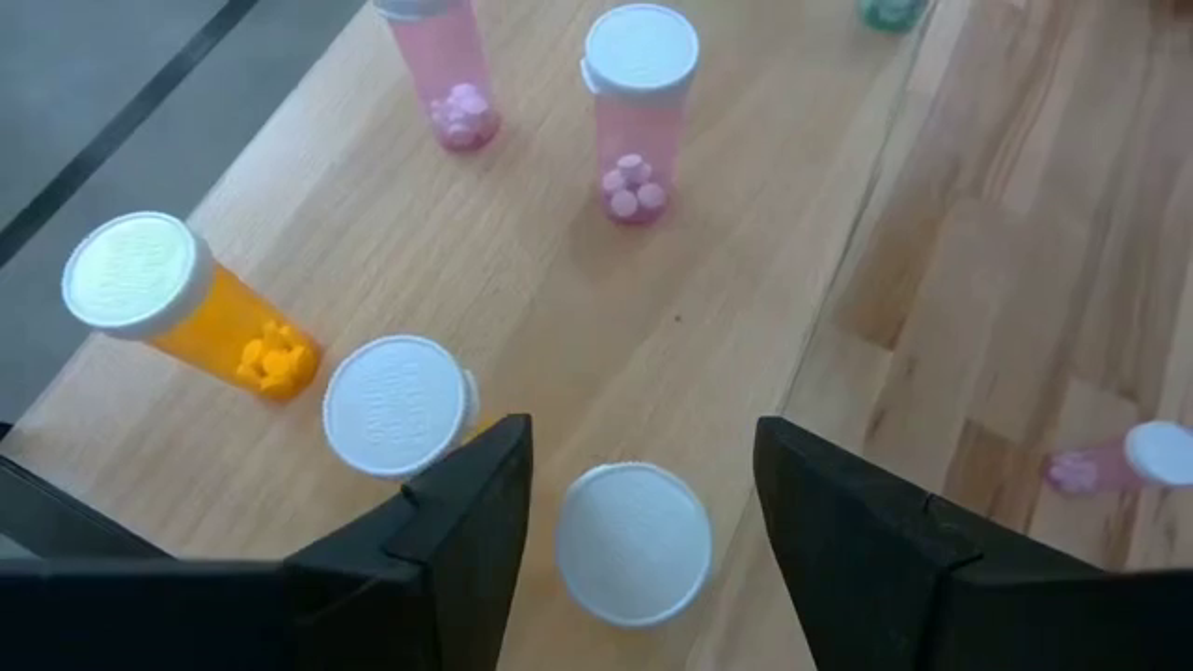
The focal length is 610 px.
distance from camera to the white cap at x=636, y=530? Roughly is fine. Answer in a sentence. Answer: It's 10 cm away.
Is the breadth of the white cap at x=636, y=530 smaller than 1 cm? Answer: nope
